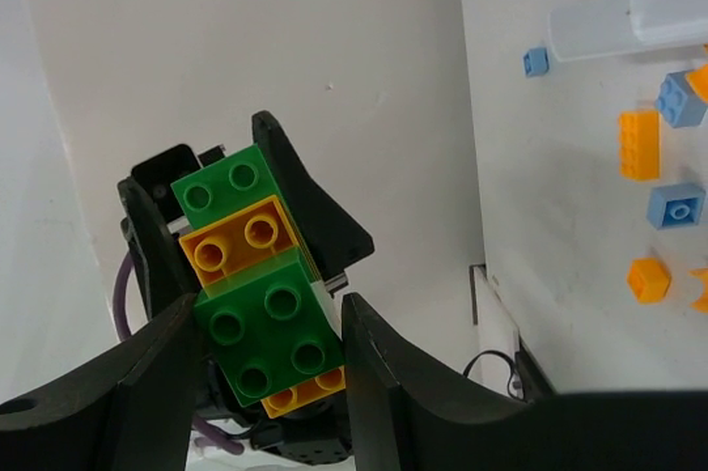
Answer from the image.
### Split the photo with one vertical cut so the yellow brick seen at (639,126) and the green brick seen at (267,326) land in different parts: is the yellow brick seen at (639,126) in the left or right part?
Right

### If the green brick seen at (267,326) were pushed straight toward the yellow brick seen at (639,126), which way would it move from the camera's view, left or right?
Right

